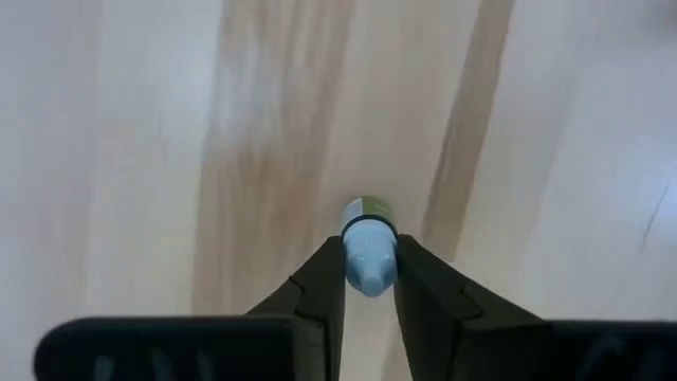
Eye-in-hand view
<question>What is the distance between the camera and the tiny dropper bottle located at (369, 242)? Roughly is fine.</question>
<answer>~4 inches</answer>
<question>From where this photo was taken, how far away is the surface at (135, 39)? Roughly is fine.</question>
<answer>~5 inches</answer>
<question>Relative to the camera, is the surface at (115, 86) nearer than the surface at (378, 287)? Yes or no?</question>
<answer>no</answer>
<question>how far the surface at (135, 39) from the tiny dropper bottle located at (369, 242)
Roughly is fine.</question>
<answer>~4 inches</answer>
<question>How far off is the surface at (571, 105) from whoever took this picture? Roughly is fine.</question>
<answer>~5 inches</answer>
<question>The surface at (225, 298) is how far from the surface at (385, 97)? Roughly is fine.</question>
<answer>~4 inches</answer>
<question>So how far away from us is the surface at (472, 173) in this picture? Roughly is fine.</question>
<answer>~5 inches</answer>
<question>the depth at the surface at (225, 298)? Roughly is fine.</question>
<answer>~6 inches</answer>
